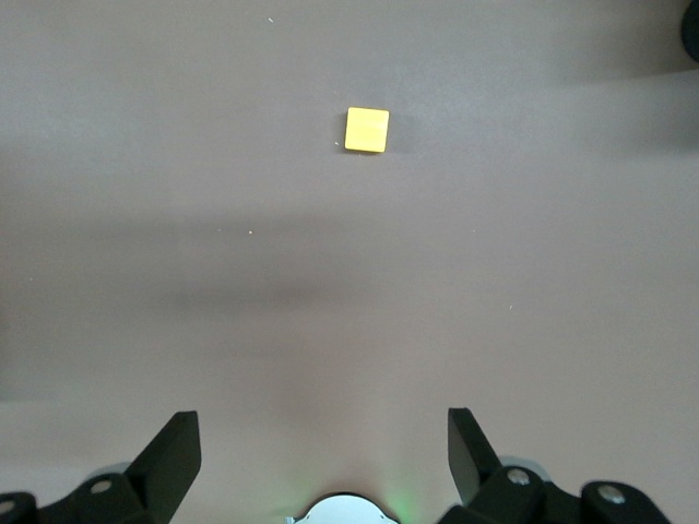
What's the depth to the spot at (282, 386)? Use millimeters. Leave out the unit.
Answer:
661
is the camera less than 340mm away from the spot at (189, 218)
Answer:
No
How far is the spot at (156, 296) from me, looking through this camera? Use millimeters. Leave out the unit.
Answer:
629
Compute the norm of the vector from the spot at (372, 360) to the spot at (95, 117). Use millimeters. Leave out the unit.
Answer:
518
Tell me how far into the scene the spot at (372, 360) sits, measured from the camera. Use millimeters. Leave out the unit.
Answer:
644
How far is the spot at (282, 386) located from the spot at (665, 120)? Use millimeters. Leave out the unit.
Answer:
650
